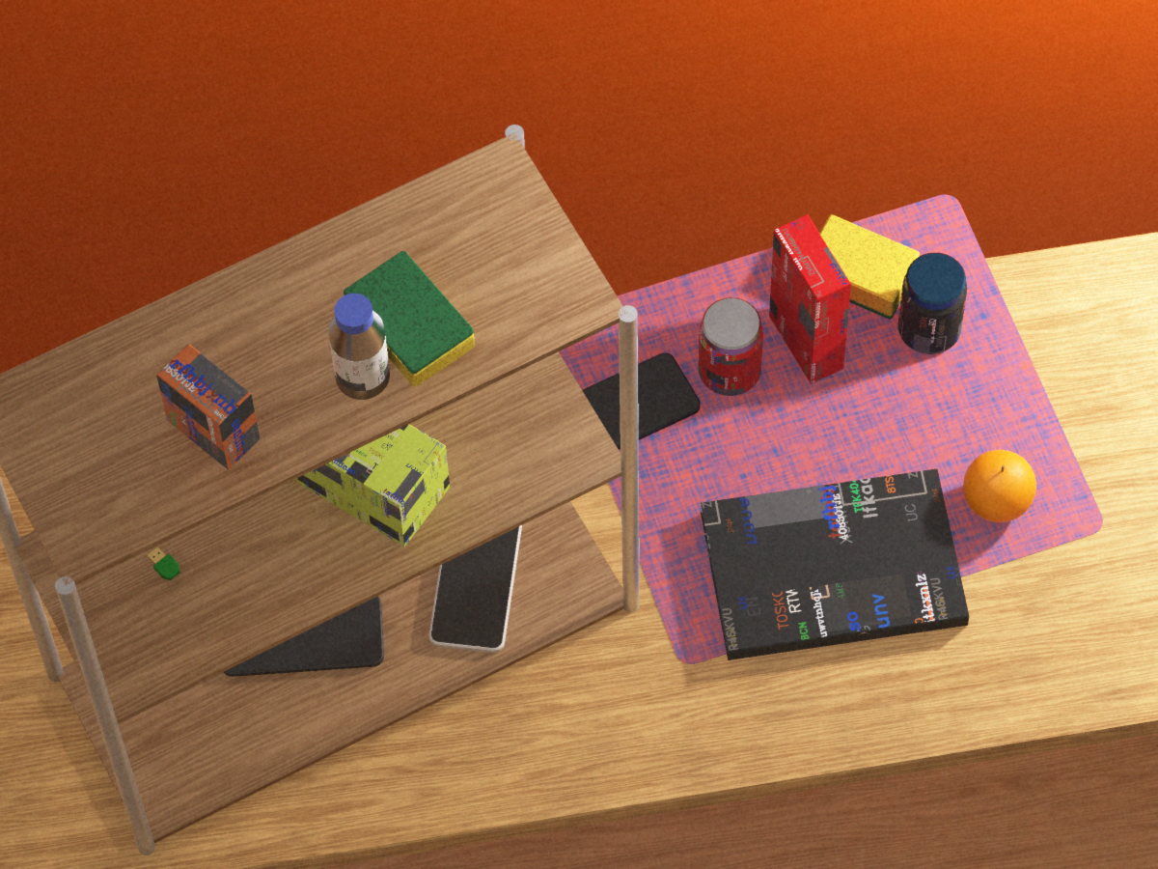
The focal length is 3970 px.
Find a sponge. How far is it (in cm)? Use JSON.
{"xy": [414, 319], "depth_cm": 320.4}
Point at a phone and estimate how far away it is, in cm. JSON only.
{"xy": [476, 596], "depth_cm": 373.2}
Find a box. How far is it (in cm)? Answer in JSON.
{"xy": [208, 406], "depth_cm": 311.3}
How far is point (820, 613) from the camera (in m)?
3.711
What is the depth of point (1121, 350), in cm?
385.7
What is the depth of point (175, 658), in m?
3.410
